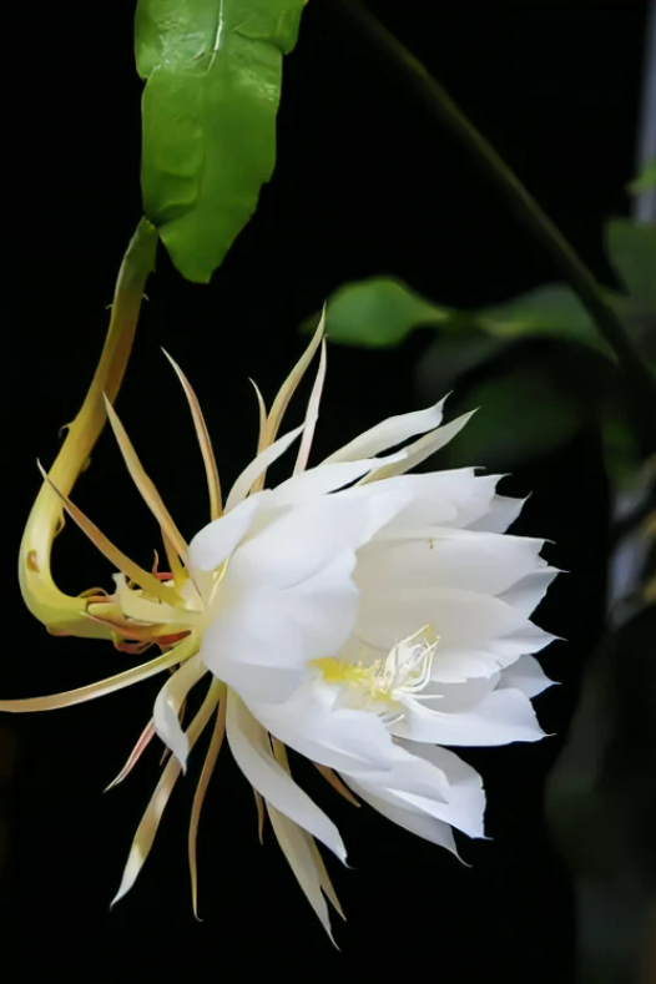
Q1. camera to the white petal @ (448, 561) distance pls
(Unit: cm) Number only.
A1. 30.3

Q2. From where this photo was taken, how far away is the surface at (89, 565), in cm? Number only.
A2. 34.3

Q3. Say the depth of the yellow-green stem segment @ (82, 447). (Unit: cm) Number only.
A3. 31.5

